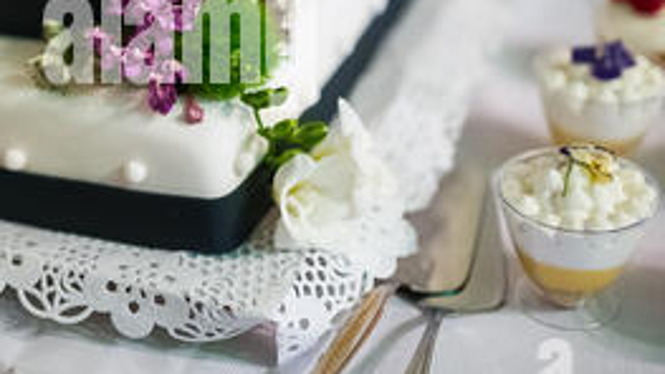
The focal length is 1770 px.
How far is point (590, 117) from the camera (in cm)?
86.1
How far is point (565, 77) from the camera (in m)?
0.882
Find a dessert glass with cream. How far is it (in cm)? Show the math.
Position in the image: (572, 228)
Endpoints: (570, 327), (577, 145)
Span in pixels = √((577 − 570)² + (327 − 145)²) = 182 px
Actual span ≈ 8.0 cm
Distance from the camera = focal length × actual span / span in pixels = 1770 × 8.0 / 182 = 77.8 cm
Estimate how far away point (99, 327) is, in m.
0.804
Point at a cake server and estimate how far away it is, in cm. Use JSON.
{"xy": [410, 274], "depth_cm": 82.5}
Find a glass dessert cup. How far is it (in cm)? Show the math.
Position in the image: (567, 261)
Endpoints: (506, 162), (608, 322)
Span in pixels = √((608 − 506)² + (322 − 162)²) = 190 px
Actual span ≈ 8.4 cm
Distance from the camera = focal length × actual span / span in pixels = 1770 × 8.4 / 190 = 78.3 cm
